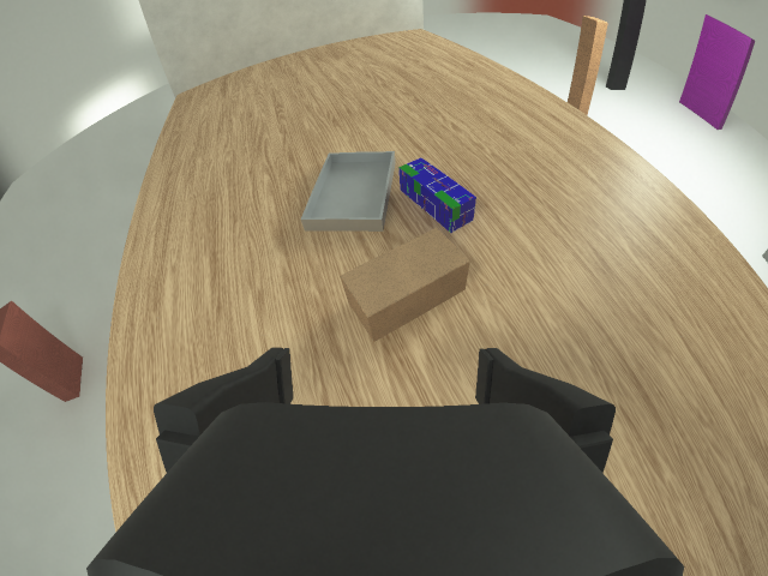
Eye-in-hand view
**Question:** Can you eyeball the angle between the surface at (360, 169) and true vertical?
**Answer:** 90 degrees

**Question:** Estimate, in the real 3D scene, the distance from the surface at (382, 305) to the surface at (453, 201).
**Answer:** 6.9 inches

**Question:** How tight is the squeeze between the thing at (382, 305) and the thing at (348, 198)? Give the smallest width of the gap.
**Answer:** 2.9 inches

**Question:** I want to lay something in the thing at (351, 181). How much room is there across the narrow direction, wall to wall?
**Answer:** 4.0 inches

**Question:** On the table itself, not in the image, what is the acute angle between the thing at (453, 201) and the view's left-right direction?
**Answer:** 56 degrees

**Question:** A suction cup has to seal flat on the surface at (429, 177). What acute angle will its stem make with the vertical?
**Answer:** 0 degrees

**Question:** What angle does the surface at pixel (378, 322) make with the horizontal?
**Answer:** 90 degrees

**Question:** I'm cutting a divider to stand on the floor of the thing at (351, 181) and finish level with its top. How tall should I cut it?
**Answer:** 0.7 inches

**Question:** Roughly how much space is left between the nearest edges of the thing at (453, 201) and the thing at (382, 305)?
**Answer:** 1.8 inches

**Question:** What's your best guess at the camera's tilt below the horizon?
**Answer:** 54 degrees

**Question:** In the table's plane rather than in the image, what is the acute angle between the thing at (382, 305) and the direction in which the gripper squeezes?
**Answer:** 31 degrees

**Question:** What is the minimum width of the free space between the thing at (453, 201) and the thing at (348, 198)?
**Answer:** 0.6 inches

